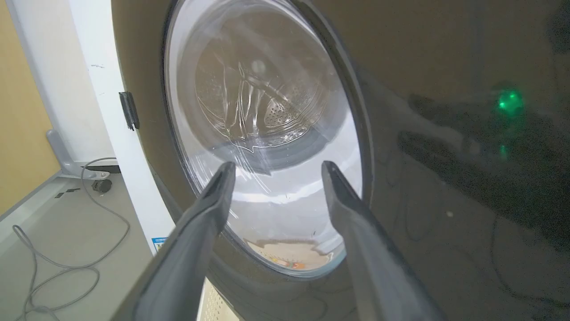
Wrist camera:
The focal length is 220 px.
Report the depth value at the spot at pixel (43, 204). [meters] Just the number.
0.810

How far is the spot at pixel (115, 66) from me, looking through this camera, in meters? Just the number.
0.339

closer one? the spot at pixel (154, 227) / the spot at pixel (110, 249)
spot at pixel (154, 227)

Please compute the straight-line distance between the spot at pixel (112, 202) and the spot at pixel (110, 249). [meters] Just the number.
0.251

Estimate how far from the lens the spot at pixel (67, 221) is. [meters] Just the number.
0.745

Please give distance of the spot at pixel (115, 66) from the spot at pixel (113, 197). [meters] Just the number.
0.740

Tell me how far it is between the spot at pixel (43, 204) and the spot at pixel (154, 227). [meters] Just the number.
0.707

For this image, determine the depth of the spot at pixel (112, 202). [meters] Just the number.
0.837

